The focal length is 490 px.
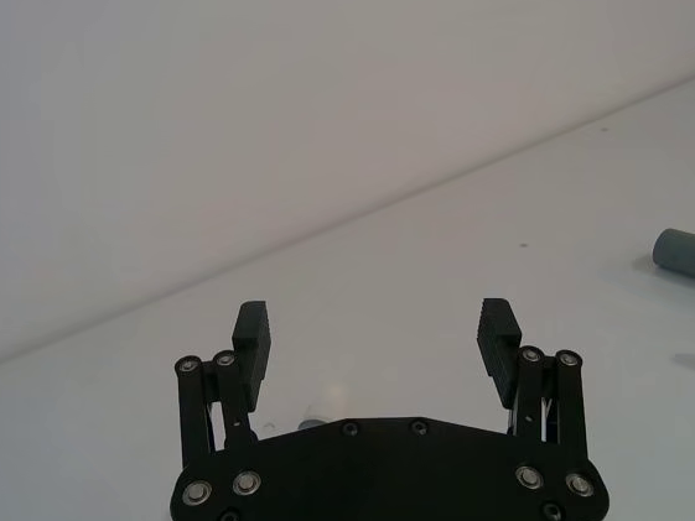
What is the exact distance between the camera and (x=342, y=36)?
44.4 centimetres

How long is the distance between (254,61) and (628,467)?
405 mm

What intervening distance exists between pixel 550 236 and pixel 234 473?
38.6 centimetres

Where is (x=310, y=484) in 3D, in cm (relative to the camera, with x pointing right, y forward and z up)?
(-0.8, 9.8, -4.5)

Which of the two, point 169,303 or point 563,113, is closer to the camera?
point 169,303

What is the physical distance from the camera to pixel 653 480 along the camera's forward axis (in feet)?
0.76

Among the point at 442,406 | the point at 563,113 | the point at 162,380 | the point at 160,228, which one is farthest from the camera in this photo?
the point at 563,113

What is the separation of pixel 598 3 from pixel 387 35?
0.26 metres

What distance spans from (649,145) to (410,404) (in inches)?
15.91

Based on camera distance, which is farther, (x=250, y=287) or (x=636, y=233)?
(x=250, y=287)

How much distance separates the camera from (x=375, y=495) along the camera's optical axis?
0.10 meters

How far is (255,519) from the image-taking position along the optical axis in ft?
0.30

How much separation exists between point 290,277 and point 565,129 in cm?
39.0

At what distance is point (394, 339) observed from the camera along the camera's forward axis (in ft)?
1.20

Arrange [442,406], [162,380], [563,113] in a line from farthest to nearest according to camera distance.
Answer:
[563,113]
[162,380]
[442,406]

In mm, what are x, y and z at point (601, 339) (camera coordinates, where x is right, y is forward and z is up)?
(166, 314, -52)

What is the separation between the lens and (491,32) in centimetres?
49.4

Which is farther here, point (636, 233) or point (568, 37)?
point (568, 37)

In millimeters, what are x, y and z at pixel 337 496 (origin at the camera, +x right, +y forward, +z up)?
(-2, 95, -47)

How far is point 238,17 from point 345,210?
0.21 meters

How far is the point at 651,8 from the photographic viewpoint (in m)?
0.56

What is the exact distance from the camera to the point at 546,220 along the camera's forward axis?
445 millimetres

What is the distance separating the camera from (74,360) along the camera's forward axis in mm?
421
